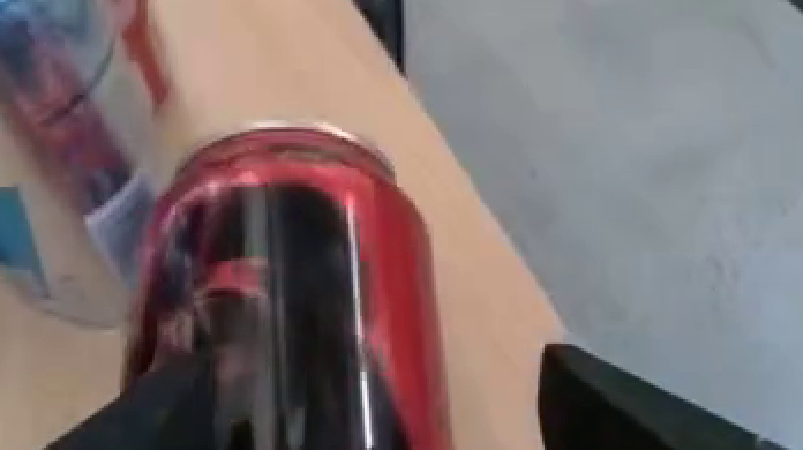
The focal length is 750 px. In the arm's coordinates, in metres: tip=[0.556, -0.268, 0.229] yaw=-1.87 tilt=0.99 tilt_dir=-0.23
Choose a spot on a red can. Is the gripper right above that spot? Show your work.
Red can: pixel (305, 363)
Spot straight below the gripper: (379, 400)
Offset right in the image ≈ -0.010 m
Offset up in the image ≈ 0.005 m
Image right, in the arm's axes = (cos(yaw), sin(yaw)) = (cos(-1.87), sin(-1.87)) = (-0.295, -0.956)
Image up, in the arm's axes = (-sin(yaw), cos(yaw)) = (0.956, -0.295)
Move = offset right * image right + offset up * image up = -0.010 * (-0.295, -0.956) + 0.005 * (0.956, -0.295) = (0.008, 0.008) m
New position = tip + move = (0.556, -0.268) + (0.008, 0.008) = (0.564, -0.260) m
Length of the move = sqrt(0.008^2 + 0.008^2) = 0.011 m
Lined up (within 0.02 m)? 0.011 < 0.02, so yes
